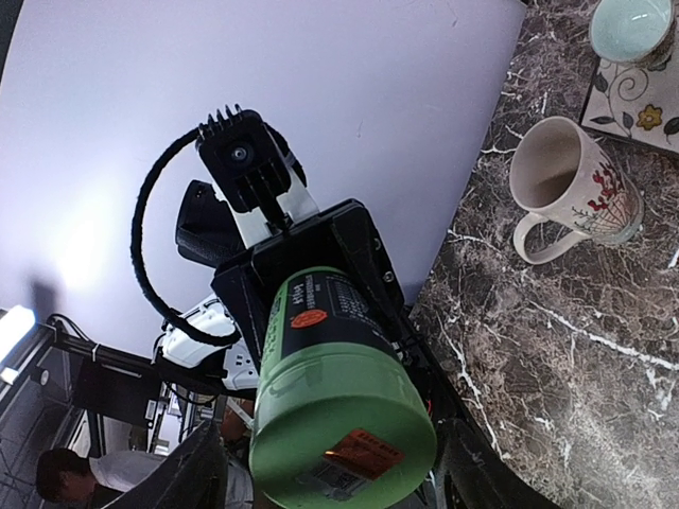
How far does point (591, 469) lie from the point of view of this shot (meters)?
0.255 meters.
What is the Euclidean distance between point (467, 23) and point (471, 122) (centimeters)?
19.7 centimeters.
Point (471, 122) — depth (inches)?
24.6 inches.
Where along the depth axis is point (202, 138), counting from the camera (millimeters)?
162 millimeters.
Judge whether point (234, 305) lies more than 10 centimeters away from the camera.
Yes.
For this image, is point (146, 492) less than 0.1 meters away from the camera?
Yes.
